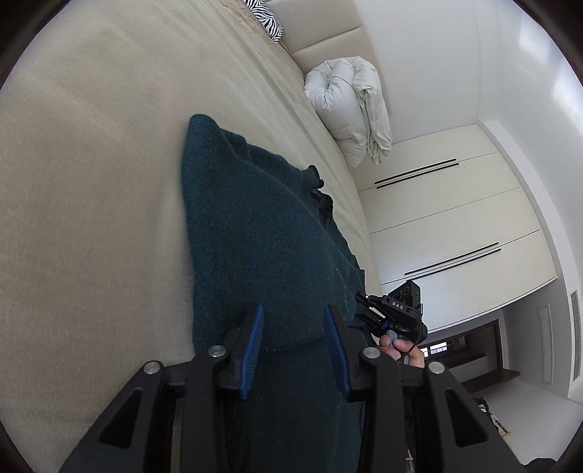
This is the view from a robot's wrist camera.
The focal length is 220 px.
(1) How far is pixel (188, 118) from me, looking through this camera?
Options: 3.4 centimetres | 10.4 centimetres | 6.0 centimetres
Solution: 10.4 centimetres
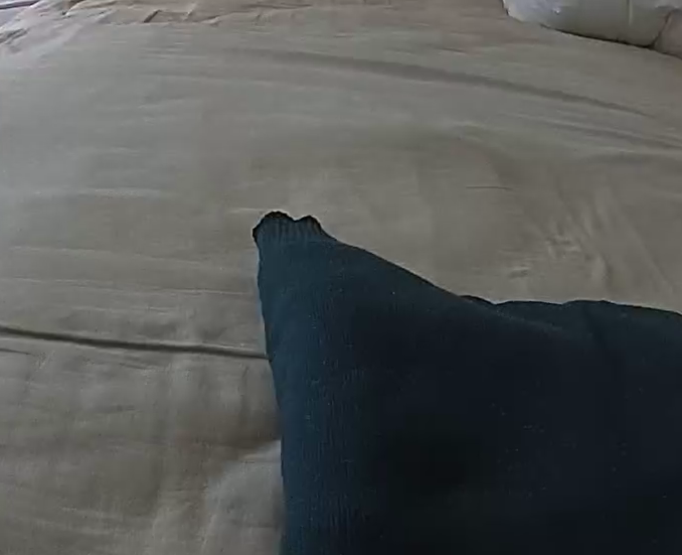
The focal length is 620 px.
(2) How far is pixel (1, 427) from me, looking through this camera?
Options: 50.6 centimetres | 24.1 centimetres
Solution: 24.1 centimetres
